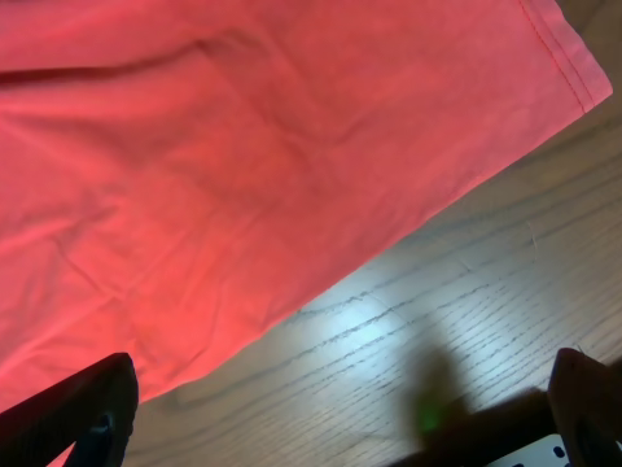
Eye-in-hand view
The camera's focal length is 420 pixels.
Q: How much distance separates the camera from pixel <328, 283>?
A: approximately 31.1 cm
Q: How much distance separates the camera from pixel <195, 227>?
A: approximately 31.4 cm
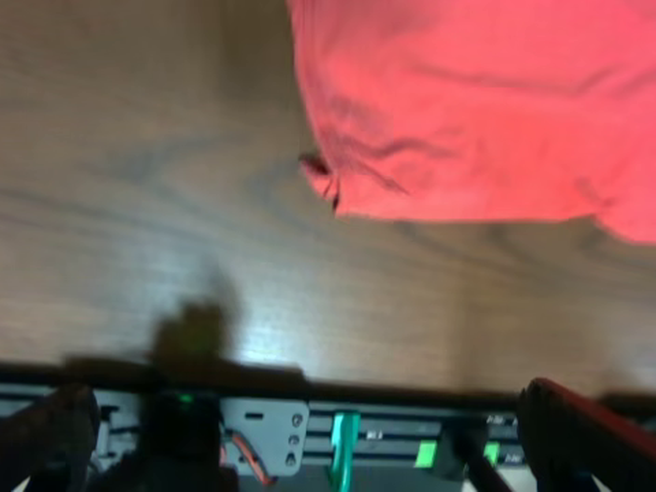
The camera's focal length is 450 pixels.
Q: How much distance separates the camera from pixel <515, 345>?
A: approximately 41.7 cm
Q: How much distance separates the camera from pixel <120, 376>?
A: approximately 34.9 cm
